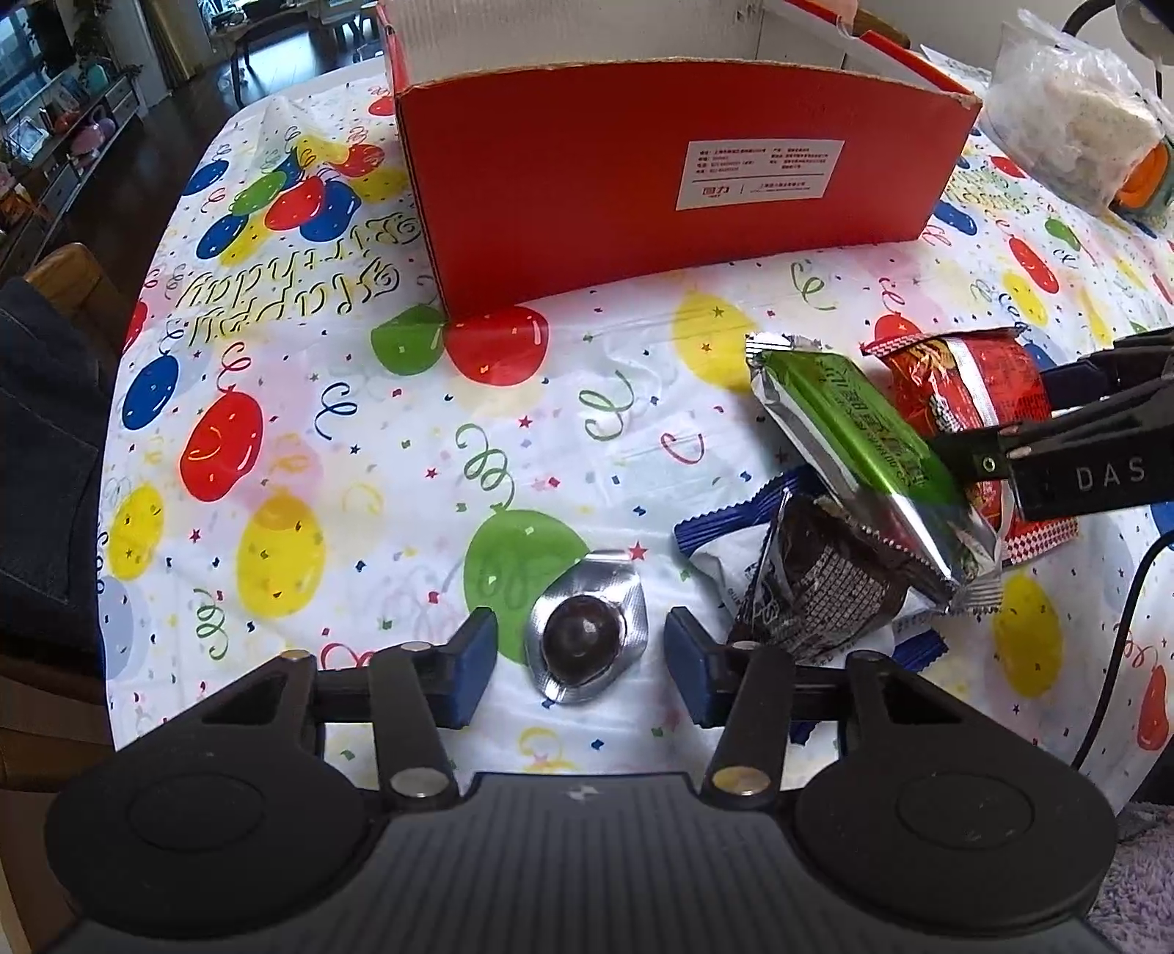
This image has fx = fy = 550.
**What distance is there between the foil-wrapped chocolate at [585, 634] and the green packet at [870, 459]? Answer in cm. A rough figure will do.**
10

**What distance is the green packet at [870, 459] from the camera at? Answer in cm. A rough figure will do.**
16

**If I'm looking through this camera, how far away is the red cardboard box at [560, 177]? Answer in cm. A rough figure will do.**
17

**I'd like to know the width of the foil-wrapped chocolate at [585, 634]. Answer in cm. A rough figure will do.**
4

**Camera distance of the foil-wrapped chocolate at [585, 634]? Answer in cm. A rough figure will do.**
16

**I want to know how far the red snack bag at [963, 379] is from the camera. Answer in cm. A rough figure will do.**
18

